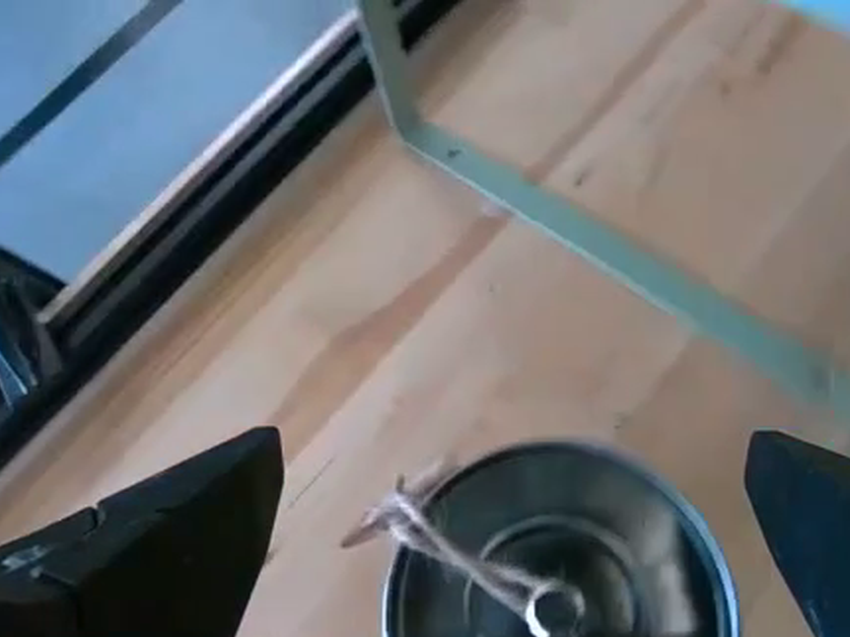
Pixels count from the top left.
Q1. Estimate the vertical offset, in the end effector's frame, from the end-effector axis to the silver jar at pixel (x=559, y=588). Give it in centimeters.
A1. Shift 3.8 centimeters down.

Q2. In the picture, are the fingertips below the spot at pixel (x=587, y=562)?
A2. No.

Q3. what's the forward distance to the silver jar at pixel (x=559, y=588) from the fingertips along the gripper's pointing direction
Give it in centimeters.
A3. Something like 1.6 centimeters.

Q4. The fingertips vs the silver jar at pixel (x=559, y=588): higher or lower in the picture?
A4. The fingertips are higher in the picture.

